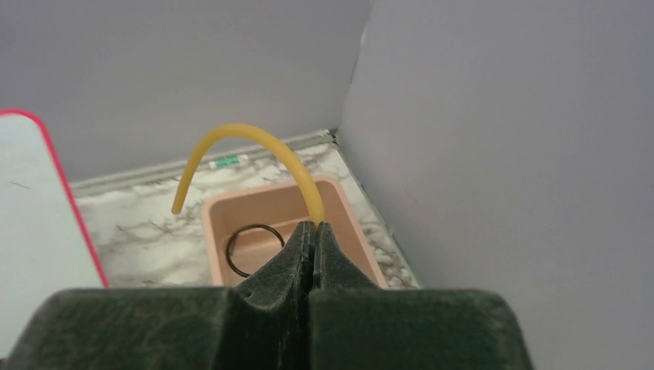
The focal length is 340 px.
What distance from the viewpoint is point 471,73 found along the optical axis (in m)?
0.437

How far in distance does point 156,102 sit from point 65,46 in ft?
0.467

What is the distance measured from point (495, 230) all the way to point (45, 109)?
67.9 cm

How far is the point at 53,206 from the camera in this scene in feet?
1.340

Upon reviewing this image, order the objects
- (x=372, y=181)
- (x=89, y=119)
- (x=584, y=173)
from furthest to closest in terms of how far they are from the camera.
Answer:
1. (x=372, y=181)
2. (x=89, y=119)
3. (x=584, y=173)

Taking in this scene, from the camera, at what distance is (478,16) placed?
0.406 metres

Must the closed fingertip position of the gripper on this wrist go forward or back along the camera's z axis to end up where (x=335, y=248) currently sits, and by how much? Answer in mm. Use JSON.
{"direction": "back", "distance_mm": 41}

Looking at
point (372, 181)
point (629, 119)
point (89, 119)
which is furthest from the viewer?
point (372, 181)

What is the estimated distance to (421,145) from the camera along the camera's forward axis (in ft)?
1.857

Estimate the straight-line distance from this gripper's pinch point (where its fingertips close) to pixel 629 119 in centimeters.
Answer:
32.3

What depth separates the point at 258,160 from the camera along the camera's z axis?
71.8 centimetres

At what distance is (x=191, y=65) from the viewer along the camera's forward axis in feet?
1.765

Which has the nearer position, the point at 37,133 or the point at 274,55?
the point at 37,133

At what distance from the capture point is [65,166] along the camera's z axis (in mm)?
582

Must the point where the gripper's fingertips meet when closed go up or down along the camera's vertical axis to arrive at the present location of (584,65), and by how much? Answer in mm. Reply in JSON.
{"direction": "up", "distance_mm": 136}

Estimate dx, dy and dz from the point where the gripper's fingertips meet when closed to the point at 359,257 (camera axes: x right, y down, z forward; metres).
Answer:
(0.050, 0.084, 0.338)

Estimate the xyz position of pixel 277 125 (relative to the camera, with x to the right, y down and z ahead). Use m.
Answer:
(-0.113, -0.135, 0.734)

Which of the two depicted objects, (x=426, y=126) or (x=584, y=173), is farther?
(x=426, y=126)

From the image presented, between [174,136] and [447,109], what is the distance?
0.491 metres

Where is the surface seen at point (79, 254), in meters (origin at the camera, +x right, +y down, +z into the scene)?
(-0.323, 0.088, 0.428)

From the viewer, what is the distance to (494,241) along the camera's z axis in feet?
1.551

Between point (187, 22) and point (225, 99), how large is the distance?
0.158 metres

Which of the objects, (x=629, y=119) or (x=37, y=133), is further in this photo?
(x=37, y=133)

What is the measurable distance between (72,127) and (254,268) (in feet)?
1.218

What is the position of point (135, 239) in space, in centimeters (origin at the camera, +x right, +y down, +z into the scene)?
(-33.1, 9.0, 56.9)

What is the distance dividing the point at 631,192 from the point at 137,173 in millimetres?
736

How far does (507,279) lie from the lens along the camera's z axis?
1.545 feet
